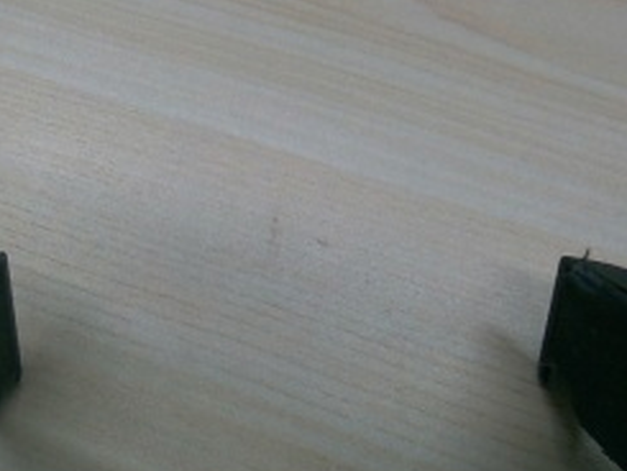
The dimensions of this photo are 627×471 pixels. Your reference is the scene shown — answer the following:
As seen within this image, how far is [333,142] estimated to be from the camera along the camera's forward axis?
0.12 m

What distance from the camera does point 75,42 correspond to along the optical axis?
12.9 cm

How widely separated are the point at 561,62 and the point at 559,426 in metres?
0.09

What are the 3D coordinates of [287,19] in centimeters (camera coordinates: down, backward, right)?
(-5.5, -14.1, -0.7)

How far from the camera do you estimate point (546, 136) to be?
5.25 inches

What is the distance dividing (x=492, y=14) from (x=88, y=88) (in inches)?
4.06

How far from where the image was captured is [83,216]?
0.11m

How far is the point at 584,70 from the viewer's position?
5.69 inches

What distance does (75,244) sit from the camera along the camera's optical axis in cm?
10.6

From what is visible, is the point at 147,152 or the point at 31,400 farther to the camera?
the point at 147,152

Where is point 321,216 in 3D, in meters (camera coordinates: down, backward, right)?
(-0.004, -0.116, 0.001)

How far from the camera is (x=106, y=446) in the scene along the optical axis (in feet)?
0.30

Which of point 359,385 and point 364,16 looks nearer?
point 359,385

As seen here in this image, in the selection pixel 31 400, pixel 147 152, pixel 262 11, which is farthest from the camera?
pixel 262 11

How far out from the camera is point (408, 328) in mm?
108

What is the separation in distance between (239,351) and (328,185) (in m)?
0.04

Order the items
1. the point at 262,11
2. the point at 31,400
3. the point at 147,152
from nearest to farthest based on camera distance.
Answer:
the point at 31,400
the point at 147,152
the point at 262,11

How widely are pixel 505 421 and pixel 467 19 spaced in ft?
0.32

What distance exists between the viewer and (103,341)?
0.323 ft

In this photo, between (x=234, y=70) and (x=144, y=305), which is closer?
(x=144, y=305)

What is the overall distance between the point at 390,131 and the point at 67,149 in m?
0.07

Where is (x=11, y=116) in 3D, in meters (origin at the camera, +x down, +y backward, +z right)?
(-0.027, -0.117, -0.068)

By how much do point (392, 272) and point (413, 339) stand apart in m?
0.01
